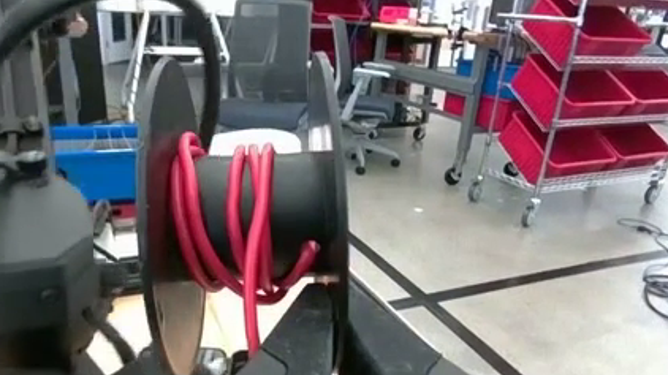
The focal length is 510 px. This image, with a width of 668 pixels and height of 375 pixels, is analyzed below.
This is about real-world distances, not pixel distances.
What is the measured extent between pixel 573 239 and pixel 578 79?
2.996ft

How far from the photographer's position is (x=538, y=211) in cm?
331.0

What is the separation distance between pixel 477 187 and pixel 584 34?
41.40 inches

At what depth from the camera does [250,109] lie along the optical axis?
9.095 feet

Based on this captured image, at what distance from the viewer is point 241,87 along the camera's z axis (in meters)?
3.171

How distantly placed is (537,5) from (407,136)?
6.091 ft

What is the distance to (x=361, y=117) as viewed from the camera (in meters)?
3.943

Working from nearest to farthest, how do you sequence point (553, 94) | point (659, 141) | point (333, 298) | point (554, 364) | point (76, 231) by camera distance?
point (333, 298) → point (76, 231) → point (554, 364) → point (553, 94) → point (659, 141)

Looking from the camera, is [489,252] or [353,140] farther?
[353,140]

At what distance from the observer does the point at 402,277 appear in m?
2.340

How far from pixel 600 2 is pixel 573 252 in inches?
51.63

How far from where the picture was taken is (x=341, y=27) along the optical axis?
3.524 meters

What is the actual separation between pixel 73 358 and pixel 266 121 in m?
2.546

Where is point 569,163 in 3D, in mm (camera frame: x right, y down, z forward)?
(1335, -129, 3079)

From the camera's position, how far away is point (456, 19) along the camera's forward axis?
3487mm

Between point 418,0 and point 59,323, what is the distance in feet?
15.827

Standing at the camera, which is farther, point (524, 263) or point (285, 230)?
point (524, 263)

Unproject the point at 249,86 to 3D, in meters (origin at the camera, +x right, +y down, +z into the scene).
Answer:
(-0.526, -0.616, 3.145)

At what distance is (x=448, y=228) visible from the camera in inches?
114.85

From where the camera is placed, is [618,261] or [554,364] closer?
[554,364]

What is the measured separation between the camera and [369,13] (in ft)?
14.750

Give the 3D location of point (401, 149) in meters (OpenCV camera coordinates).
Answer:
(0.543, -0.307, 4.357)

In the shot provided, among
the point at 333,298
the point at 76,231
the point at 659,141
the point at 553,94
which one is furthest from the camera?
the point at 659,141
